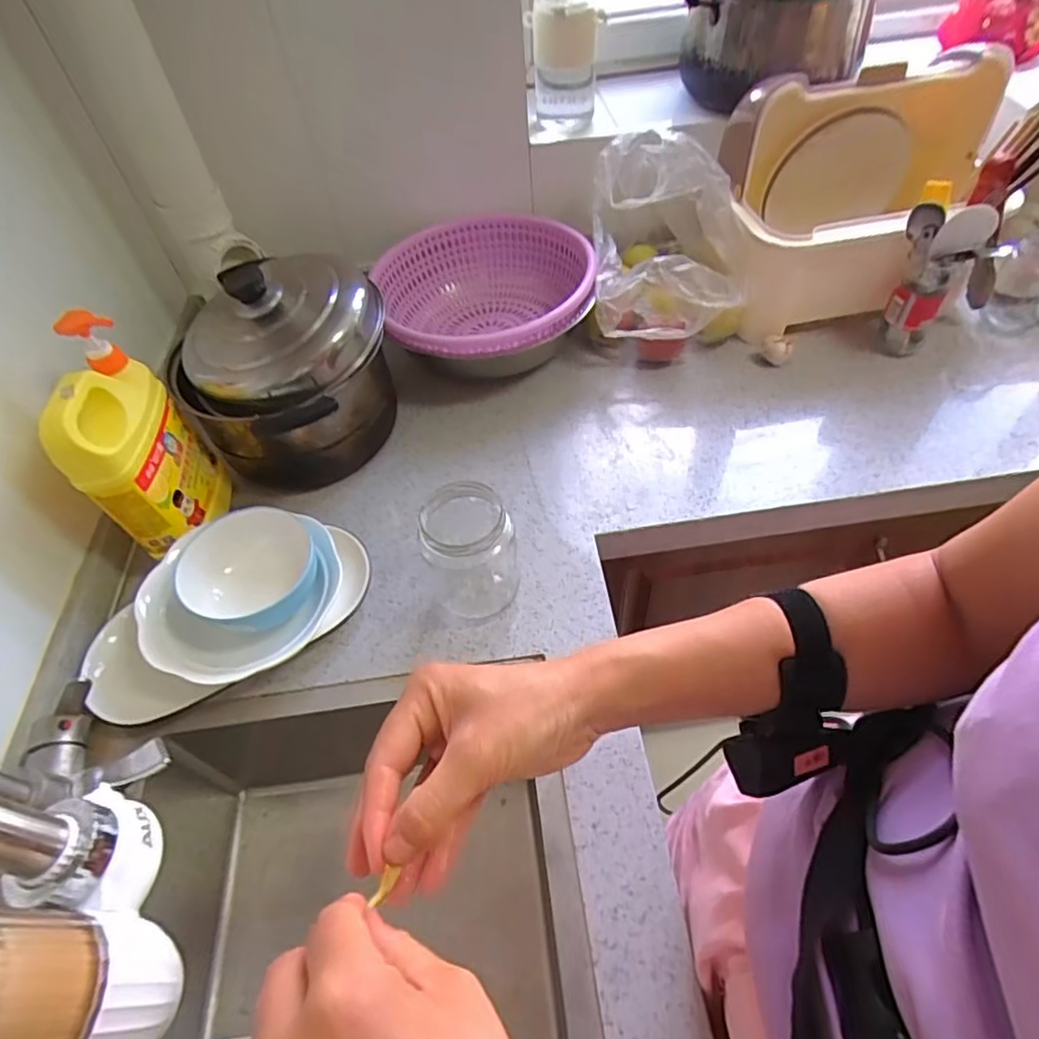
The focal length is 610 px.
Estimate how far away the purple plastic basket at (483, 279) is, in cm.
87.2
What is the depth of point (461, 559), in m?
0.56
